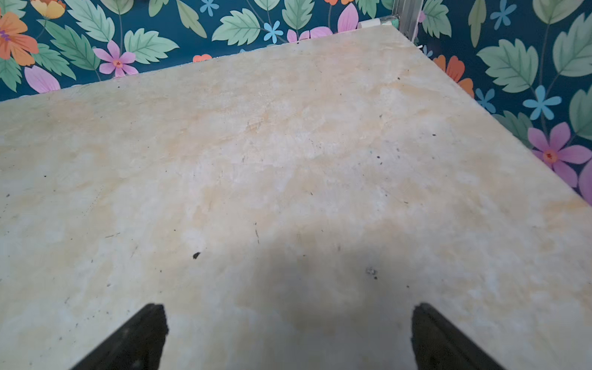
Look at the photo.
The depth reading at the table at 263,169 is 9.4 inches.
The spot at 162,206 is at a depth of 8.5 inches.
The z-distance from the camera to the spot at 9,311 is 6.7 inches.
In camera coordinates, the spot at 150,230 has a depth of 7.9 inches.
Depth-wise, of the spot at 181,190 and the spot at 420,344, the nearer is the spot at 420,344.
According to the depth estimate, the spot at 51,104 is 13.5 inches from the camera.
